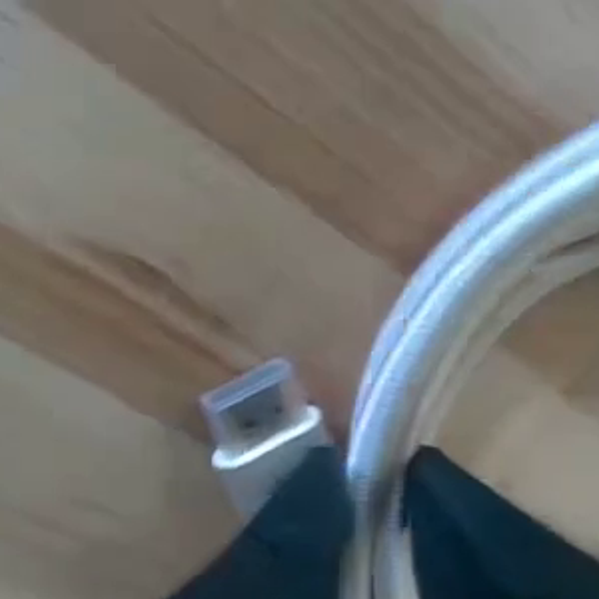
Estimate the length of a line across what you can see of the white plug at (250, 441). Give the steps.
Physical size ≈ 1.9 cm
Endpoints: (211, 464), (313, 405)
Size in pixels = √((313 − 211)² + (464 − 405)²) = 118 px
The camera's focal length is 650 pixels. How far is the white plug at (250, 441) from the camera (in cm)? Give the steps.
Depth = focal length × physical size ÷ size in pixels = 650 × 1.9 ÷ 118 = 10.5 cm
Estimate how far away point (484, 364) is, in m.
0.11
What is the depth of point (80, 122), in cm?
8.4
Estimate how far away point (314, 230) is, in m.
0.10
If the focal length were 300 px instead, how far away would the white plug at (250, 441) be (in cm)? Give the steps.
Depth = focal length × physical size ÷ size in pixels = 300 × 1.9 ÷ 118 = 4.8 cm
